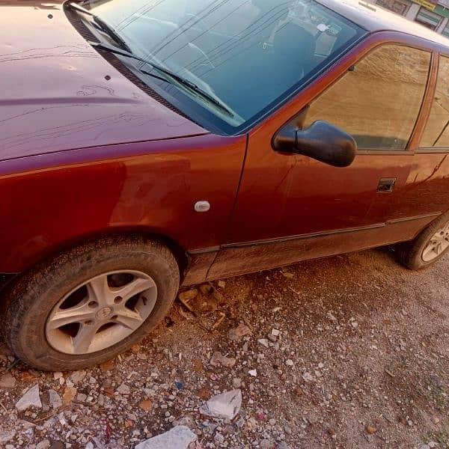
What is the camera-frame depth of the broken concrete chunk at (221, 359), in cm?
245.1
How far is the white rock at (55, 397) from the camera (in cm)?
195.7
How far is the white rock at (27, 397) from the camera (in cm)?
191.0
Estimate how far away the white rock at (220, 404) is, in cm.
222.1
